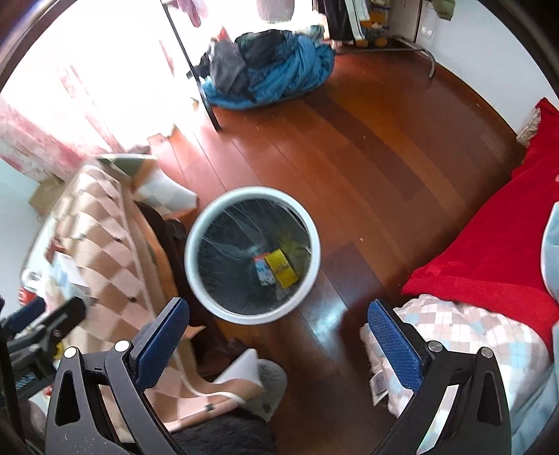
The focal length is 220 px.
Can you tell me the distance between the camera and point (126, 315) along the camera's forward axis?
25.2cm

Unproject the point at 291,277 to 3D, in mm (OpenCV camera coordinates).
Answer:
(37, 106, 580)

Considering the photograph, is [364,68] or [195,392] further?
[364,68]

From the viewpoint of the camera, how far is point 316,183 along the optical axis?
69.1 cm

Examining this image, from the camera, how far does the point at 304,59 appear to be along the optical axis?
0.630 m

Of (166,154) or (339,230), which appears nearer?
(339,230)

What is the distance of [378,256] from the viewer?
0.594 metres

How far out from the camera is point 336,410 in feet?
1.565

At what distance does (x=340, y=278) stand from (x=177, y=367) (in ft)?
1.564

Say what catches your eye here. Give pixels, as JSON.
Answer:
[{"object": "checked cushion", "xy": [461, 335]}, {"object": "red blanket", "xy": [489, 241]}]

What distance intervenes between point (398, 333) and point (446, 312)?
241 millimetres

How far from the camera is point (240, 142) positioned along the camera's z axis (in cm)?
79.5

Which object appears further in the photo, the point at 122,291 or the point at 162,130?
the point at 162,130

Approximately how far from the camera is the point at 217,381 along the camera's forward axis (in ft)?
1.094

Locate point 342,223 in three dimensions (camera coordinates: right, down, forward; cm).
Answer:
(19.8, -4.3, 63.9)

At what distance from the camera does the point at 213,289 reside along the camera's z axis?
0.410m

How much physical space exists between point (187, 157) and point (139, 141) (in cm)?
34.7

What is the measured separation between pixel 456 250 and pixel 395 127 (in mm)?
588
